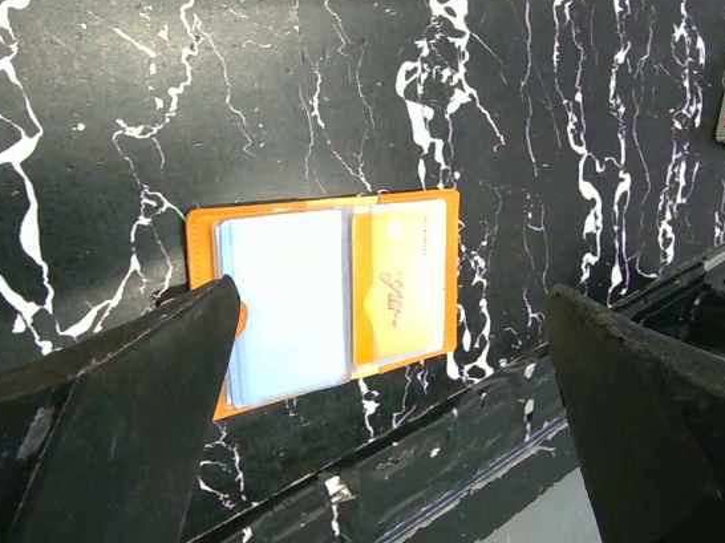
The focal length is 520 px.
1. Based on this wrist cam shot, is the blue card seen at (287,306) left of where the TCP is now? True or false?
True.
2. Give the depth of the blue card seen at (287,306) relative to the camera. Tell me briefly.
Depth: 25.7 cm.
